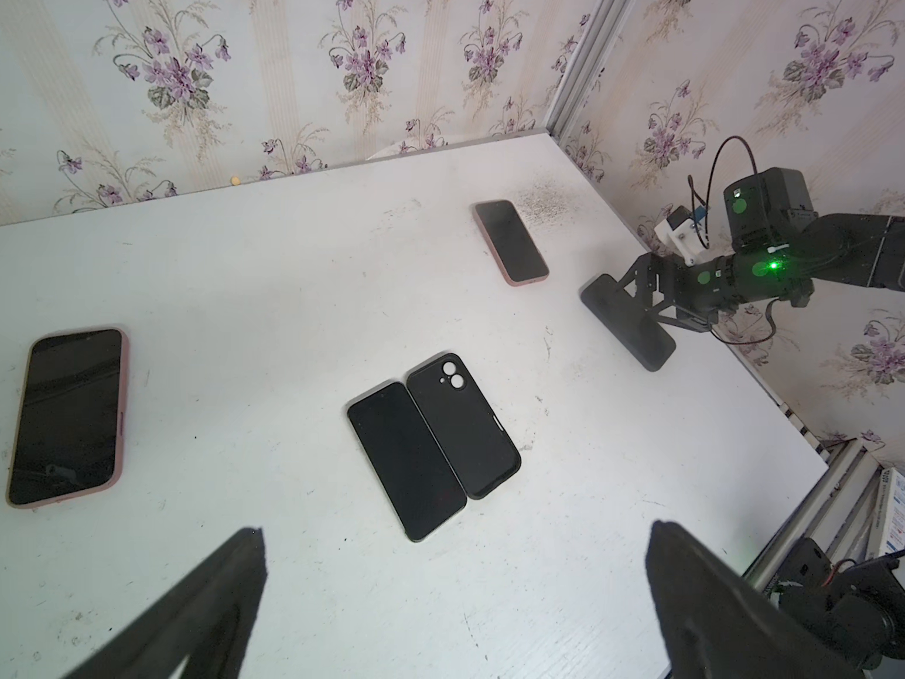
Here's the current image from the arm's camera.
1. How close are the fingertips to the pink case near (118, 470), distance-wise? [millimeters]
Around 402 mm to the pink case near (118, 470).
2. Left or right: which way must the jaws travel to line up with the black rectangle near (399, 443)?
From what I can see, left.
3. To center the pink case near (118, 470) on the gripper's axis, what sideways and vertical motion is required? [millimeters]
The in-plane displacement from the gripper axis to the pink case near (118, 470) amounts to 303 mm to the left and 178 mm down.
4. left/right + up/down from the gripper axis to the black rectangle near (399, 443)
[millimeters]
You'd move 66 mm to the left and 210 mm down.
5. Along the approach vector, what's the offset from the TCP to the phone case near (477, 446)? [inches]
Close to 10.8 in.
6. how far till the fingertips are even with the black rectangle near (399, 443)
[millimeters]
Around 261 mm forward.
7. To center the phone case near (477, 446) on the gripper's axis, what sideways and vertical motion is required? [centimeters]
In the gripper's own frame, pointing the fingers straight at the phone case near (477, 446) calls for a shift of 1.9 cm to the right and 22.8 cm down.
